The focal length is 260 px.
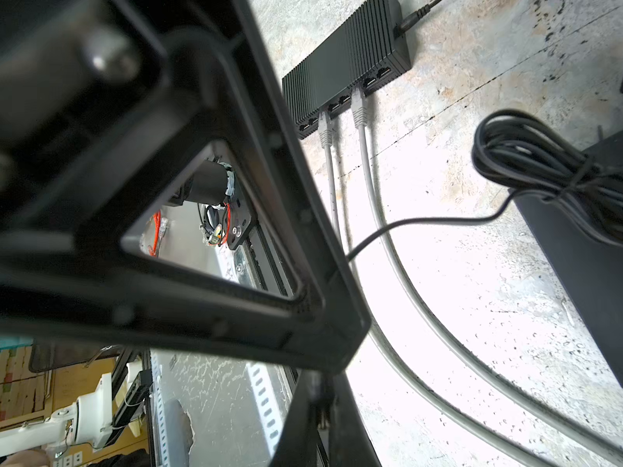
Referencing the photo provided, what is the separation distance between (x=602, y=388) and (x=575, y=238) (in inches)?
3.00

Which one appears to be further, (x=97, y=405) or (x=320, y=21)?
(x=97, y=405)

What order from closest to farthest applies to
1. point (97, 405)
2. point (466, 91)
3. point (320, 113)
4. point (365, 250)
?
point (466, 91) < point (365, 250) < point (320, 113) < point (97, 405)

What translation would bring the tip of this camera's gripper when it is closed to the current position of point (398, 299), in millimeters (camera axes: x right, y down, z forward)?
(68, 1, 118)

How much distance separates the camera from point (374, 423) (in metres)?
0.219

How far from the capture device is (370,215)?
0.785 feet

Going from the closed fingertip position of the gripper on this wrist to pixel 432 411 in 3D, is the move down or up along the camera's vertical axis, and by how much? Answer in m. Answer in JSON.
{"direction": "down", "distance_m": 0.071}

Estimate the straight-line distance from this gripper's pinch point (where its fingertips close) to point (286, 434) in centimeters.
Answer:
3.1

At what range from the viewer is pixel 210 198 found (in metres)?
0.393

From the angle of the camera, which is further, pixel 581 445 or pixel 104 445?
pixel 104 445

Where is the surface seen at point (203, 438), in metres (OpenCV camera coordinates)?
(-0.166, 0.298, 0.420)

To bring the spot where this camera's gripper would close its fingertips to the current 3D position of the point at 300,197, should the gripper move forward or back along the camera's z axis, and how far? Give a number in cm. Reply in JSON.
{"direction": "back", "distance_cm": 4.0}

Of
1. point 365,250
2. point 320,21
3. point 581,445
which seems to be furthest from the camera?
point 320,21

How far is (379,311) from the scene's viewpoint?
0.738 feet

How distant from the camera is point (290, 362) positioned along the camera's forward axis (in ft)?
0.190

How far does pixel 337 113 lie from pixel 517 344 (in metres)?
0.237

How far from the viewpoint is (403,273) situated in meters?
0.210

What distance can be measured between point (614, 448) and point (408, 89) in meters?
0.248

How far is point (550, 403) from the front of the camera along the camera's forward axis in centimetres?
14.4

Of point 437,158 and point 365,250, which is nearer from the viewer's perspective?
point 437,158

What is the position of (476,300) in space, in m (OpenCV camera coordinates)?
(0.112, 0.042, 0.174)

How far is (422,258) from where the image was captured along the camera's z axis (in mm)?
202

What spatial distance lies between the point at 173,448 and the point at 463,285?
587mm

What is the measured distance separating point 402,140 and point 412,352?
0.163m

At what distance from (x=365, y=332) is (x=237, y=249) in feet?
1.156

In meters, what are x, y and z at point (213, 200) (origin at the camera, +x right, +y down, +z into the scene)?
(-0.145, -0.047, 0.398)

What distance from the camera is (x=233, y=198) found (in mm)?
398
